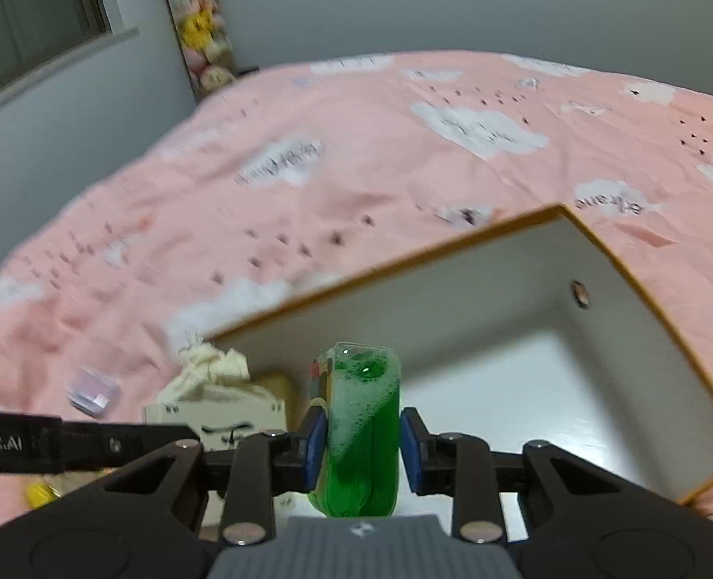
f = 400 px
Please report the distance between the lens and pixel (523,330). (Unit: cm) 32.8 centimeters
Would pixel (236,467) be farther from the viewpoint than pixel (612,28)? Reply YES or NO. NO
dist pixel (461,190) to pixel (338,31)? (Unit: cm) 172.3 centimeters
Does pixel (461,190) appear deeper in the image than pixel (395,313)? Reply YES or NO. YES
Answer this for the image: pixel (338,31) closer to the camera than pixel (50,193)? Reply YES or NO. NO
